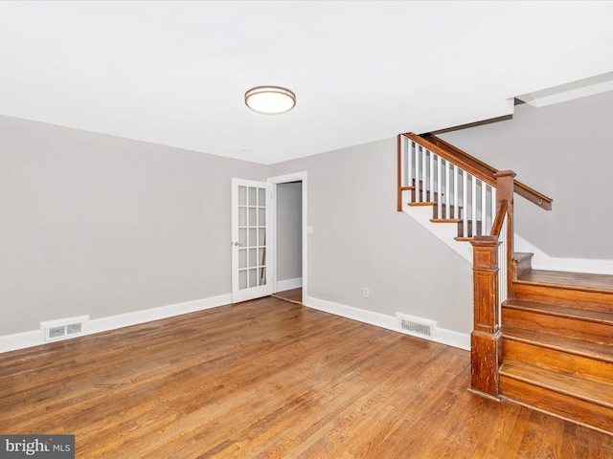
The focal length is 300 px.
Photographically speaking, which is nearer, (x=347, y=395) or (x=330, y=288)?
(x=347, y=395)

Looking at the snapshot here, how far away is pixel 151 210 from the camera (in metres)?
4.02

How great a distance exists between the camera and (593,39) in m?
1.81

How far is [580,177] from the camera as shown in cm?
340

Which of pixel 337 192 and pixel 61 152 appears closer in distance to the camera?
pixel 61 152

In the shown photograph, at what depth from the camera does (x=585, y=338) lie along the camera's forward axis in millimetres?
2287

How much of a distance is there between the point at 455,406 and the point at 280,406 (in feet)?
4.10

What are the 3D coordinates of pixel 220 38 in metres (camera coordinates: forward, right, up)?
(1.79, -0.51, 1.14)

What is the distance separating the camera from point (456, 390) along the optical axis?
92.0 inches

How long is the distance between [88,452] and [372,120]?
343 centimetres

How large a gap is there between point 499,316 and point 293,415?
1.86 meters

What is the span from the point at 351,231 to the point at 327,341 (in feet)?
5.10

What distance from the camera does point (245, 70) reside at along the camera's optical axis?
2.15m

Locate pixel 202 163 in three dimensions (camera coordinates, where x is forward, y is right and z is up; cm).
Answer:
(450, -156, 100)

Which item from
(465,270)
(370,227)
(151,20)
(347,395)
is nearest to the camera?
(151,20)

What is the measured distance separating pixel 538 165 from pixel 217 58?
3822 millimetres

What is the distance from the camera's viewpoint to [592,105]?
334 centimetres

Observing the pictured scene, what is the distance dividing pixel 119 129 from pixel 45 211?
1.20 metres

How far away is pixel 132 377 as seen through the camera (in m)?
2.56

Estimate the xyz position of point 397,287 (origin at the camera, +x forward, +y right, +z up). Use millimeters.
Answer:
(3719, 1124, -720)

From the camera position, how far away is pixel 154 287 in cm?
405

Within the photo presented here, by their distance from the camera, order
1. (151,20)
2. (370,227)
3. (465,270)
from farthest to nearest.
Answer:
(370,227), (465,270), (151,20)

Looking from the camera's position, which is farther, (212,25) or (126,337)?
(126,337)
